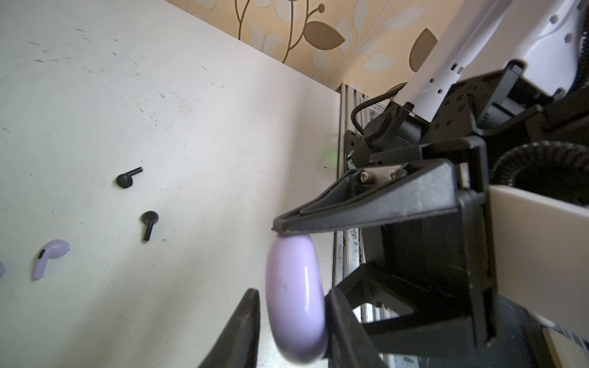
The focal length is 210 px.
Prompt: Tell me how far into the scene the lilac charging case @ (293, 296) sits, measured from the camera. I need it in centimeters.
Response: around 7.6cm

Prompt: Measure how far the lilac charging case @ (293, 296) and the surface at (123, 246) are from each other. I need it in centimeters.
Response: around 23.5cm

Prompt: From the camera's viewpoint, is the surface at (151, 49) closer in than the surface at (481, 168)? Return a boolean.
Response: false

